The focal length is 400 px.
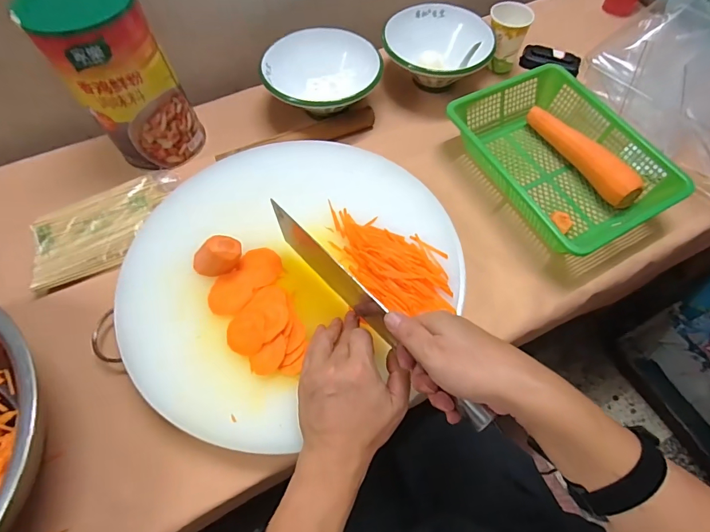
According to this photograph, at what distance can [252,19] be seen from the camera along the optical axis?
699mm

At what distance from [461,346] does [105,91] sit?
533 mm

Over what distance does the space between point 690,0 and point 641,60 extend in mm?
166

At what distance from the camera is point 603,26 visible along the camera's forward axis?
0.788m

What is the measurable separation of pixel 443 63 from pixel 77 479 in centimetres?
77.4

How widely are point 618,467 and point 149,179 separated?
0.656 meters

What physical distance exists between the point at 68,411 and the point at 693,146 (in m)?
0.899

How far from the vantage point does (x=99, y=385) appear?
1.602ft

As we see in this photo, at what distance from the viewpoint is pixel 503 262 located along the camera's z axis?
0.550m

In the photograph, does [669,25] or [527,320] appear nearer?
[527,320]

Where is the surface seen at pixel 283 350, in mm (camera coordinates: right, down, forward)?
(-74, 92, 446)

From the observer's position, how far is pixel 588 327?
1177 millimetres

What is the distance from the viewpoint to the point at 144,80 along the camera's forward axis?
0.548 meters

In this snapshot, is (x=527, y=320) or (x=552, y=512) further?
(x=527, y=320)

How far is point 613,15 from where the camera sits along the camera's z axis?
0.791m

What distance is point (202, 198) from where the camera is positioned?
0.559 metres

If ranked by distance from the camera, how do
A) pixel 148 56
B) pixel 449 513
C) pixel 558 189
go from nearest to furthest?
pixel 449 513
pixel 148 56
pixel 558 189

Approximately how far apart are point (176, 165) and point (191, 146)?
0.135 ft

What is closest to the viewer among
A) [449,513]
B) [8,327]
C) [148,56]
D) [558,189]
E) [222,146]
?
[8,327]

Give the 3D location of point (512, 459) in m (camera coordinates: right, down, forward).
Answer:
(0.194, 0.236, 0.472)

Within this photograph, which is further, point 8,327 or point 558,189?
point 558,189

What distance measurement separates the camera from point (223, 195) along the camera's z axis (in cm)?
55.9

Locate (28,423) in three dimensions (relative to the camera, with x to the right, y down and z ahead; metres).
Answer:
(-0.286, 0.140, 0.386)
